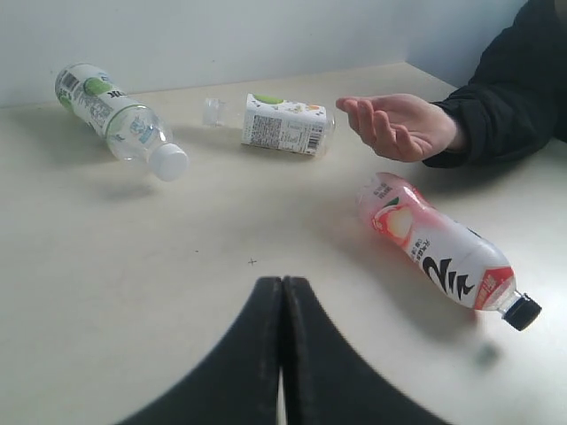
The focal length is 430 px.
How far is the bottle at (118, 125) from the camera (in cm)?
49.0
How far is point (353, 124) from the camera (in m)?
0.465
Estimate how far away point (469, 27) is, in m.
1.128
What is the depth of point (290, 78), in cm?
84.5
